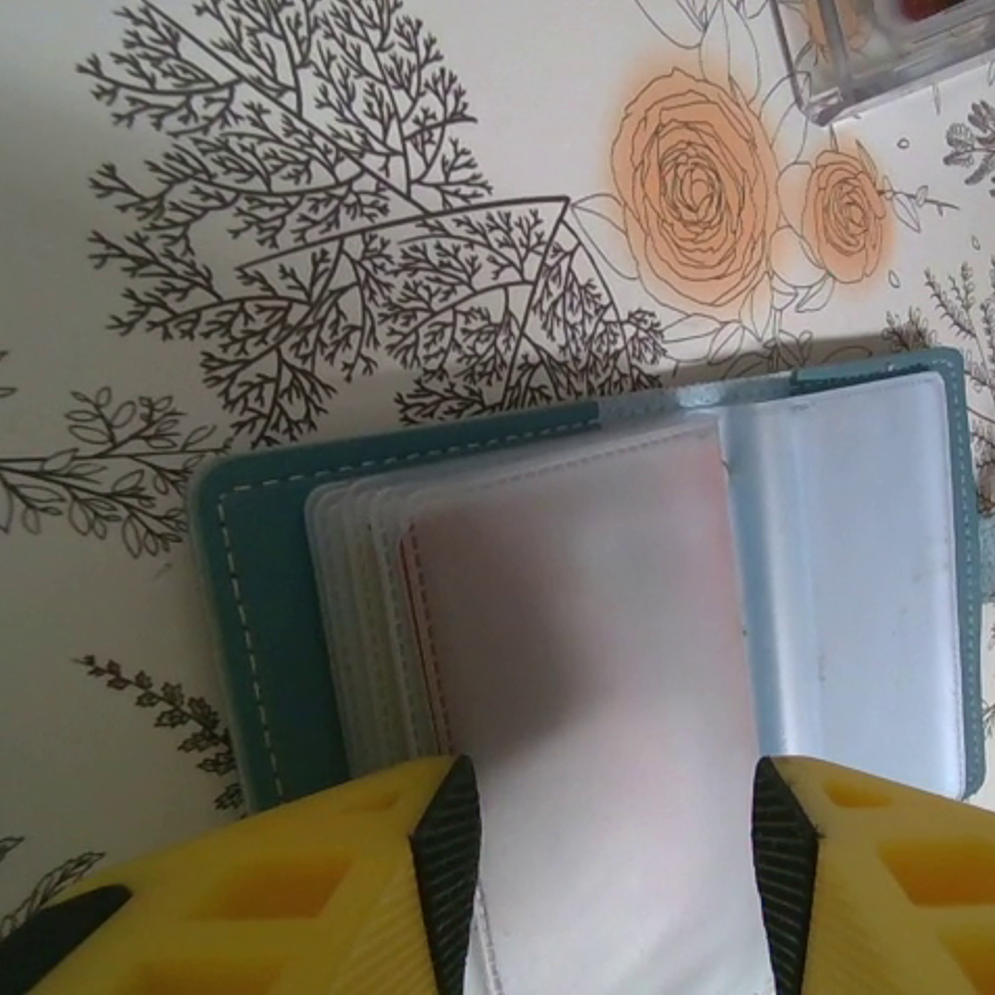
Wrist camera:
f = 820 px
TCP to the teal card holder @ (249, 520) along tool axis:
1.1 cm
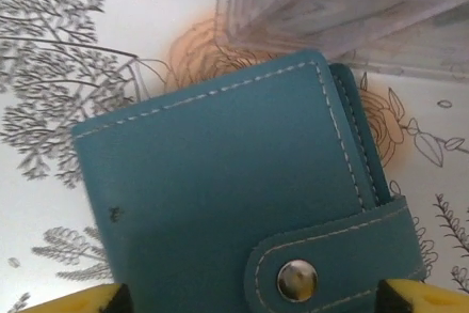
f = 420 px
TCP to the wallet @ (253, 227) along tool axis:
1.3 cm
